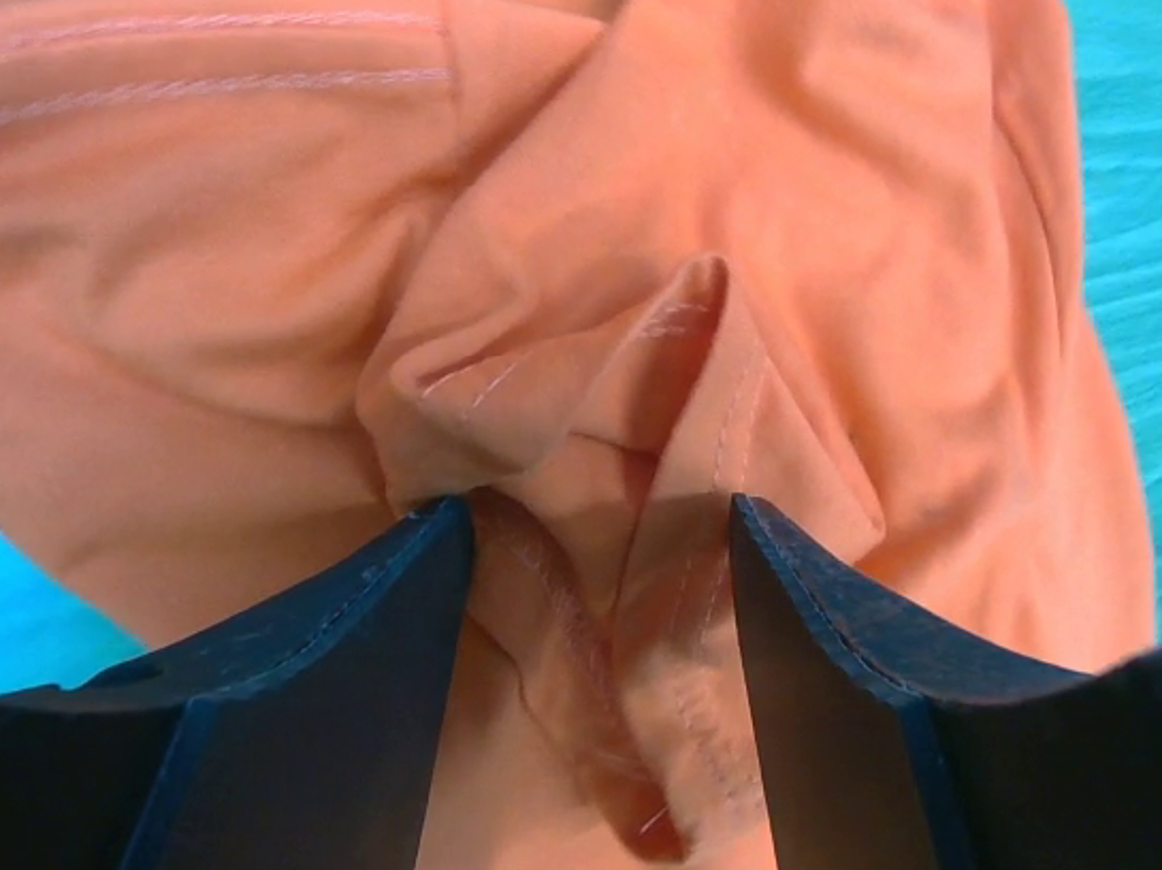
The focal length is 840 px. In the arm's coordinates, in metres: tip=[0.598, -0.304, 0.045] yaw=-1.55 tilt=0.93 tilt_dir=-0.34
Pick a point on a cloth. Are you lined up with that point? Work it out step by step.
Cloth: pixel (593, 214)
Where the gripper would land if it went straight down: (598, 510)
Offset right in the image ≈ 0.000 m
Offset up in the image ≈ 0.052 m
Image right, in the arm's axes = (cos(yaw), sin(yaw)) = (cos(-1.55), sin(-1.55)) = (0.021, -1.000)
Image up, in the arm's axes = (-sin(yaw), cos(yaw)) = (1.000, 0.021)
Move = offset right × image right + offset up × image up = 0.000 × (0.021, -1.000) + 0.052 × (1.000, 0.021) = (0.052, 0.001) m
Goal = tip + move = (0.598, -0.304) + (0.052, 0.001) = (0.650, -0.303) m
Distance to move = √(0.052² + 0.001²) = 0.052 m
Lined up (within 0.02 m)? 0.052 ≥ 0.02, so no
